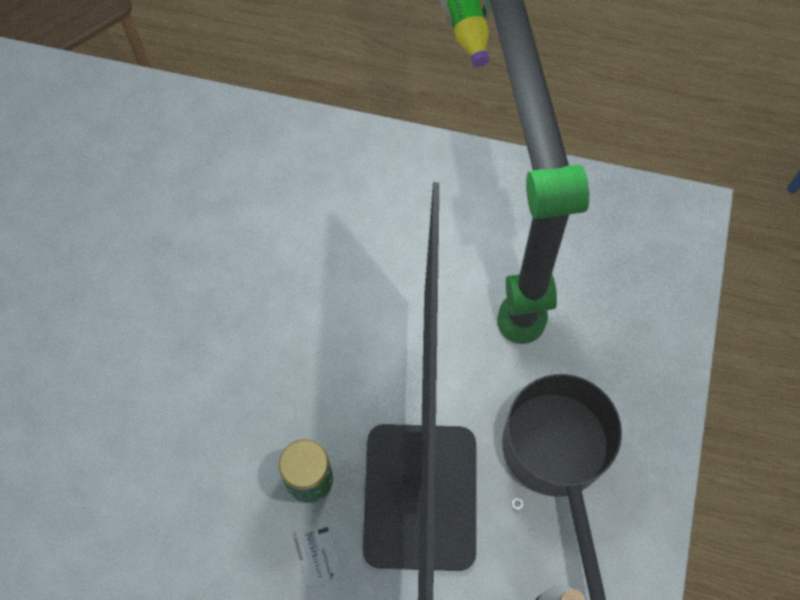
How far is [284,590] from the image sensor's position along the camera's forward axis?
1.45 meters

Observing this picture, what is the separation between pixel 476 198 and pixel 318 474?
1.885 feet

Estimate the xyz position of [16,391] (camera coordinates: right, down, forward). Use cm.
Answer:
(-61.1, 14.6, 156.5)

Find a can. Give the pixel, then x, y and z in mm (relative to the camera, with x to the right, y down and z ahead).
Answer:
(306, 470), at (-134, 244, 1410)

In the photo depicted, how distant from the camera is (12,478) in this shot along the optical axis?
1513 mm

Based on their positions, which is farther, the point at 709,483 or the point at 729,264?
the point at 729,264

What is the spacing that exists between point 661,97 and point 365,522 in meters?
1.76

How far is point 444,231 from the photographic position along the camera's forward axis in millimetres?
1678

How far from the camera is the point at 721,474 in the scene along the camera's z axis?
2.37 meters

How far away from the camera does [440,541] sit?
1.47 metres

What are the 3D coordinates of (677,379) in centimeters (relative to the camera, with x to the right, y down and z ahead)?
(44.6, 12.8, 158.1)

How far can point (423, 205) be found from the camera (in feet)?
5.57

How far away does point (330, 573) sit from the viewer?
1.46 metres

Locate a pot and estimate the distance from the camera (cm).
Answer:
(564, 449), 153.2 cm

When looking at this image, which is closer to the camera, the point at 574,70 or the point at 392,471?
the point at 392,471

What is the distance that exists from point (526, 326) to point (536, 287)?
0.15 metres

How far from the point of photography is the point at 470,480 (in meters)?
1.51

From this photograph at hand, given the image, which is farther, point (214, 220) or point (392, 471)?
point (214, 220)

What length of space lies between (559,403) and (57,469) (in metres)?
0.79
